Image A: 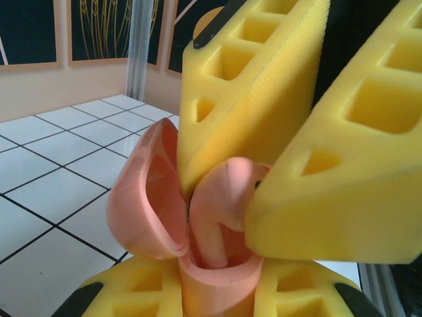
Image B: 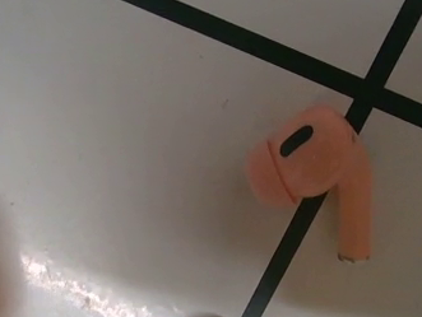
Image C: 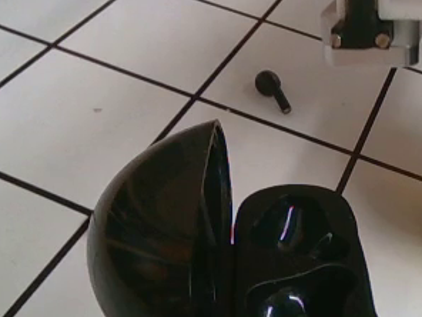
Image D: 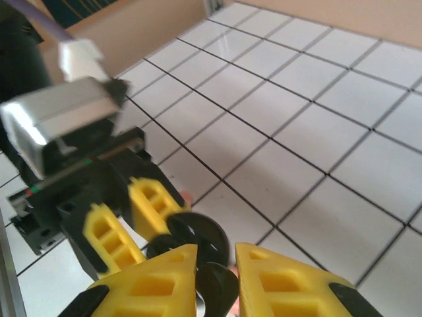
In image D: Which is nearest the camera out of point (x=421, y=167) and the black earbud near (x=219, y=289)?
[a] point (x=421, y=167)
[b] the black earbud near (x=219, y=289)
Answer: [b] the black earbud near (x=219, y=289)
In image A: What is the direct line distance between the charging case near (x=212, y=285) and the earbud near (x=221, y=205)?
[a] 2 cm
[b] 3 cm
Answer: [a] 2 cm
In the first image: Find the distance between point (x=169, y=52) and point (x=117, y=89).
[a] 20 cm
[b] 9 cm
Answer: [a] 20 cm
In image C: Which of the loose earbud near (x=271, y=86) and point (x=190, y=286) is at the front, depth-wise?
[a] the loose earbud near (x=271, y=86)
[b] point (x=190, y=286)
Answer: [b] point (x=190, y=286)
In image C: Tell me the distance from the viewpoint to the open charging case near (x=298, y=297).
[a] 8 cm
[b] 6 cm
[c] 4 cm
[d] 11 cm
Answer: [a] 8 cm
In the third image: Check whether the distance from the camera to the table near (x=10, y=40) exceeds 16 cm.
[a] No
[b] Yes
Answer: [b] Yes
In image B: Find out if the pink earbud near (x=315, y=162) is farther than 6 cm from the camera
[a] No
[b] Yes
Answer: [b] Yes
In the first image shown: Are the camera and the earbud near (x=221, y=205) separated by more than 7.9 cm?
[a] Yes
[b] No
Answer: [b] No
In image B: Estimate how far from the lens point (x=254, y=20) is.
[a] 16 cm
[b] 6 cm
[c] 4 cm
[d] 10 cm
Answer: [d] 10 cm
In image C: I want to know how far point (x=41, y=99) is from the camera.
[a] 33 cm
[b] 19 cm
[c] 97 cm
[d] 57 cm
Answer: [a] 33 cm
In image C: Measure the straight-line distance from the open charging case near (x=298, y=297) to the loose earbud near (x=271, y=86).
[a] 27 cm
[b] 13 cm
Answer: [a] 27 cm
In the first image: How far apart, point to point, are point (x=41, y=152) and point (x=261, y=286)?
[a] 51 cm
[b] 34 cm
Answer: [a] 51 cm
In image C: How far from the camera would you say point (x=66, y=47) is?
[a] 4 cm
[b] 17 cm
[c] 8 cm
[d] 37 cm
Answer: [d] 37 cm
